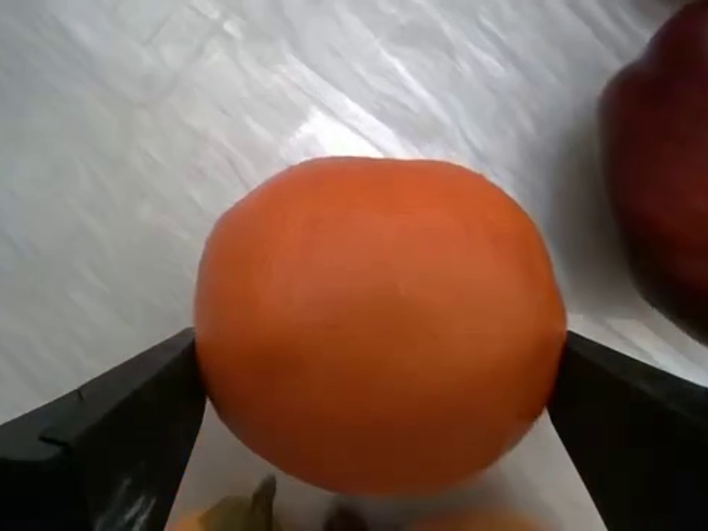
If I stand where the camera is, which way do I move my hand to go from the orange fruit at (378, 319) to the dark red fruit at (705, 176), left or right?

Right.

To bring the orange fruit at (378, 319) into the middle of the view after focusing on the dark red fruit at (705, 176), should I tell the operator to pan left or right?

Left.

